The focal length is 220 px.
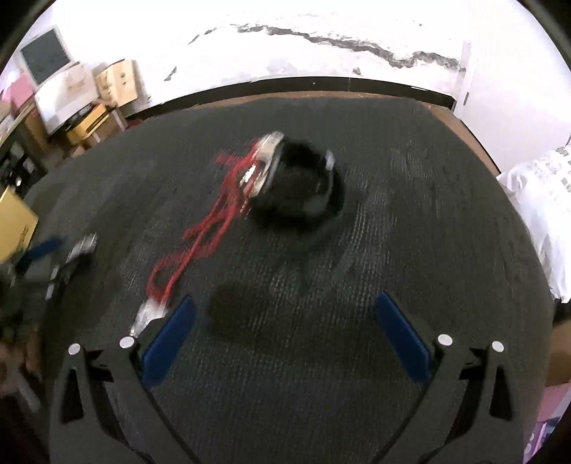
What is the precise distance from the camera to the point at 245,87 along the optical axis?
118.8 centimetres

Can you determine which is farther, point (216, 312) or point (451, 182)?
point (451, 182)

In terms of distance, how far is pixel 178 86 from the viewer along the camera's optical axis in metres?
1.130

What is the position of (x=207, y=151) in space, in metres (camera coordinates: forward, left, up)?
(0.203, 0.081, 0.085)

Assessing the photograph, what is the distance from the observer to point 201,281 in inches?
5.17

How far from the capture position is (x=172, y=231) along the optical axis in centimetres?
15.5

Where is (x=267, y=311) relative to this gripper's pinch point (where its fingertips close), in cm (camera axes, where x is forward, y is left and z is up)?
(-1.1, 1.2, -0.7)

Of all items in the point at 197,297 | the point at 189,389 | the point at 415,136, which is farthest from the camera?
the point at 415,136

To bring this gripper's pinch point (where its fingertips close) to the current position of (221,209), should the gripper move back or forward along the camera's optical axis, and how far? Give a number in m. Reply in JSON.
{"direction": "forward", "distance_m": 0.031}

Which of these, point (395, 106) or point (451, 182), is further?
point (395, 106)

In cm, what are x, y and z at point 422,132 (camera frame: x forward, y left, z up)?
(19.9, -15.9, 11.9)

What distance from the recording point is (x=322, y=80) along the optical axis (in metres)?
1.127

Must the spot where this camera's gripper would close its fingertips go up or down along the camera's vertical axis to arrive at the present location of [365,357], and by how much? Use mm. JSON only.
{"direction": "down", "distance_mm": 30}

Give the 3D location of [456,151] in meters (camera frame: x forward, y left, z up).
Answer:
(0.179, -0.194, 0.094)

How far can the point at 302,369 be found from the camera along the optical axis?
0.099 metres

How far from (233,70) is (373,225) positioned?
4.779 ft

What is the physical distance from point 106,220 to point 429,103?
179.4 centimetres

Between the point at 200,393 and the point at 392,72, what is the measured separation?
1.624m

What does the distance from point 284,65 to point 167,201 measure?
1348 mm

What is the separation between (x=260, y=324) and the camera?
11.5 cm

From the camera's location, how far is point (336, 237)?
5.46 inches

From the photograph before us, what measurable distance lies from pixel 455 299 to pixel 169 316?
0.539 feet

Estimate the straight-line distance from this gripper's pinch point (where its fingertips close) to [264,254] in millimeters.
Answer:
29

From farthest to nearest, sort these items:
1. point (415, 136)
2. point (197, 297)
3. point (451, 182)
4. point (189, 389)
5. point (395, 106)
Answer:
point (395, 106)
point (415, 136)
point (451, 182)
point (197, 297)
point (189, 389)

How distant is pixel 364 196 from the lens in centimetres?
15.4

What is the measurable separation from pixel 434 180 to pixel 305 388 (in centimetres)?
18.9

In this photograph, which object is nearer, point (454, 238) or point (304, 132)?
point (454, 238)
